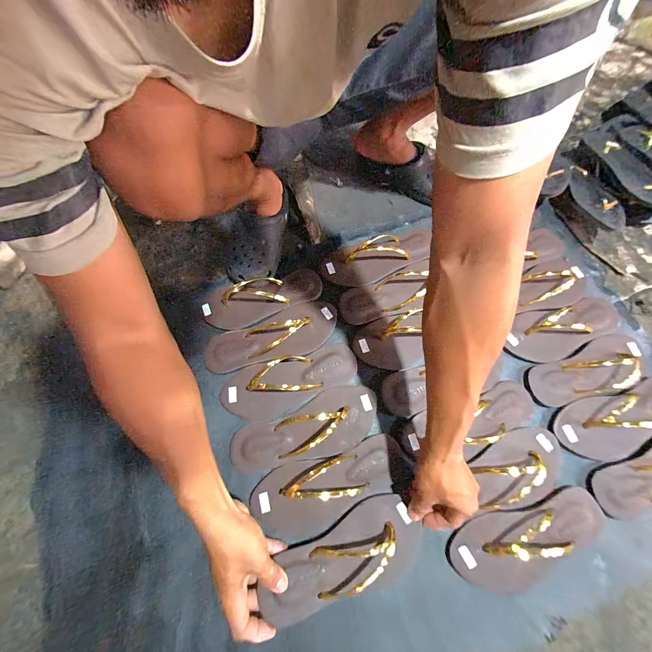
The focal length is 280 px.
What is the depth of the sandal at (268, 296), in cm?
51.6
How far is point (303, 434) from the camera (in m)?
0.419
